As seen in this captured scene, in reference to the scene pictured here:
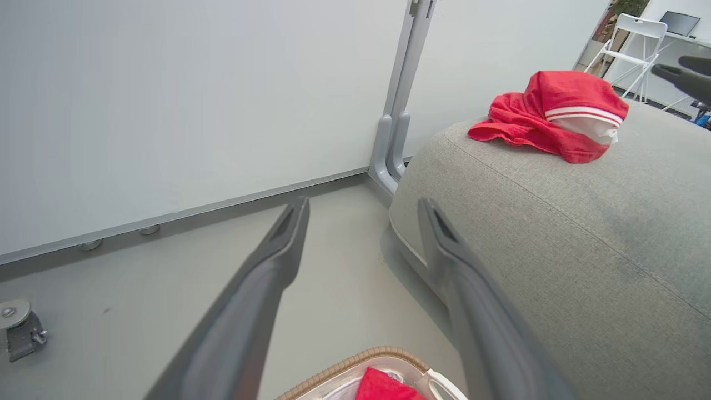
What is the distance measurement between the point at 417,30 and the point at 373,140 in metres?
0.281

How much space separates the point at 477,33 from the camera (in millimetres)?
718

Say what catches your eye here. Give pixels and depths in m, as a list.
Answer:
- seat [583, 223]: 0.318 m
- upright grey post [396, 111]: 0.731 m
- white folding chair [633, 34]: 2.486 m

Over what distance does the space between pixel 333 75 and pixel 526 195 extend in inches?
16.66

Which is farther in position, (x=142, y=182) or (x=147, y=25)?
(x=142, y=182)

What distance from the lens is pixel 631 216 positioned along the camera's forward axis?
0.311 metres

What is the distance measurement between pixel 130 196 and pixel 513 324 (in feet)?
2.013

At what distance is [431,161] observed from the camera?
46.0 cm

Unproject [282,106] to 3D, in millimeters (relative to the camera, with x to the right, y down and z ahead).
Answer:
(-146, -171, 542)

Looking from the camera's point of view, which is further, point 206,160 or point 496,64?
point 496,64

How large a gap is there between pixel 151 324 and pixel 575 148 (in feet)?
2.384

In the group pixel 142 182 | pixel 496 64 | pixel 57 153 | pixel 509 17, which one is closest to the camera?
pixel 57 153

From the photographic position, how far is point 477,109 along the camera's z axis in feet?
3.068

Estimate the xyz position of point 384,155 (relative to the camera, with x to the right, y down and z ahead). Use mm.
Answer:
(83, -104, 773)

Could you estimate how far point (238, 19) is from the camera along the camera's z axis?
41.4 centimetres

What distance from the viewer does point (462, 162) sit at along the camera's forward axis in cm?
42.1

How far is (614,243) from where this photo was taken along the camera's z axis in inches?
11.72

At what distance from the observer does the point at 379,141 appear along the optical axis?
743mm
